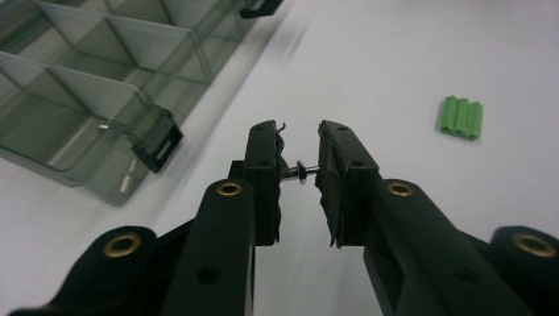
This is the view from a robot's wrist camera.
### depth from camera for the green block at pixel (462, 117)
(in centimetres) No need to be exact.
About 16 cm.

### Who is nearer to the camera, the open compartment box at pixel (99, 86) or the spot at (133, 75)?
The open compartment box at pixel (99, 86).

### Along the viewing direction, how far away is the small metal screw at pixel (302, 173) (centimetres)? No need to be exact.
About 10 cm.

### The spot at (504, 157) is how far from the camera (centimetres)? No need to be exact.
About 15 cm.

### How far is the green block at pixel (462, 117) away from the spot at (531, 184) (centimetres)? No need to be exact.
About 5 cm.

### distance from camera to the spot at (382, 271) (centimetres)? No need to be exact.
About 8 cm.

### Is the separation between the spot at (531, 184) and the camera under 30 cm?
Yes.

